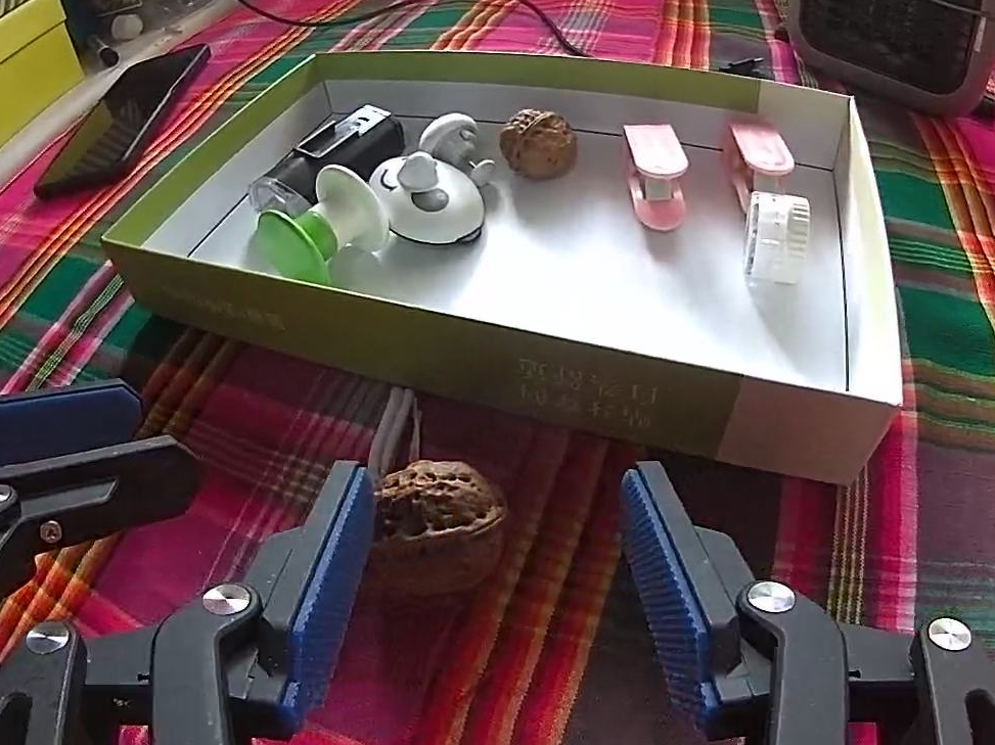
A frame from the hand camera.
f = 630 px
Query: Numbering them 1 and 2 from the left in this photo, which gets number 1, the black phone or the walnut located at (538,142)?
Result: the black phone
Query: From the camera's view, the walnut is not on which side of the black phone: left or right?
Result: left
